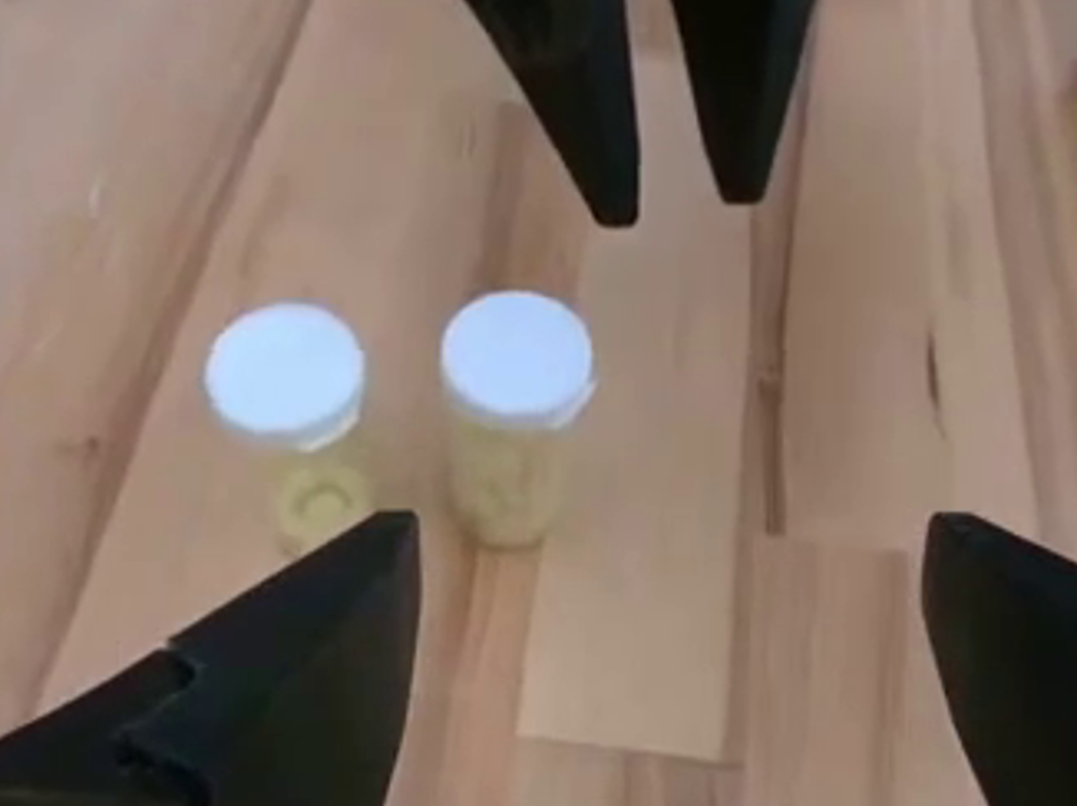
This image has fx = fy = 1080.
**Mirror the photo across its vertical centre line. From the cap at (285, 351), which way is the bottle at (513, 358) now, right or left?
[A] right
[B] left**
B

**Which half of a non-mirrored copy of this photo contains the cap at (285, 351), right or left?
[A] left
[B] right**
A

